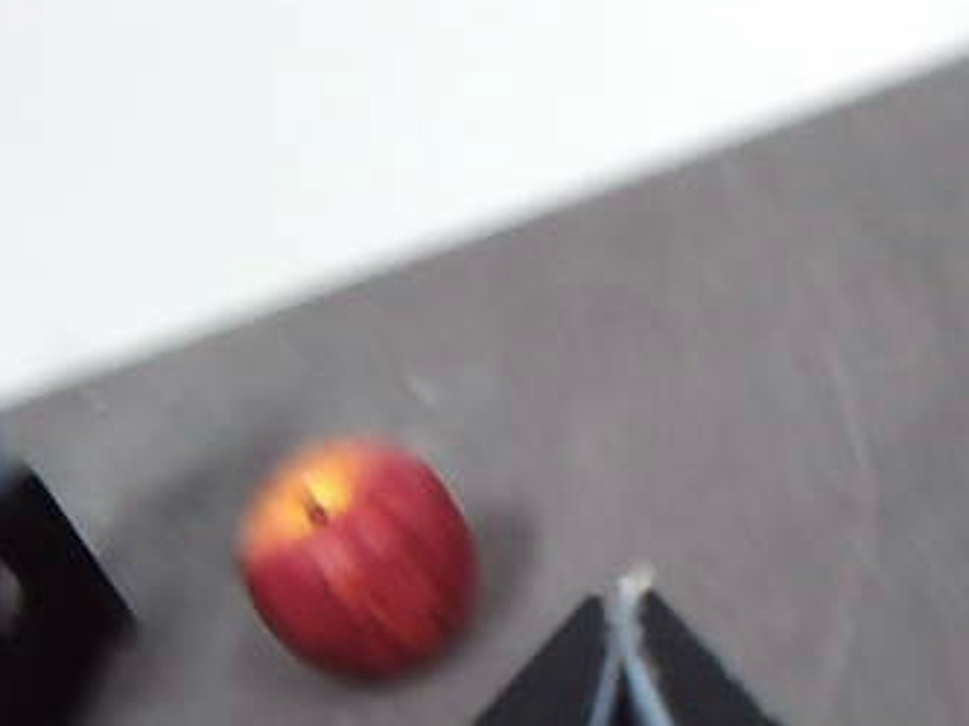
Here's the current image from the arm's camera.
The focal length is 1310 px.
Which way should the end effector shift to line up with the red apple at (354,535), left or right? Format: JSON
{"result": "left"}
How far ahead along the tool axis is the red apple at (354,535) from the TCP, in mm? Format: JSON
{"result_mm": 255}
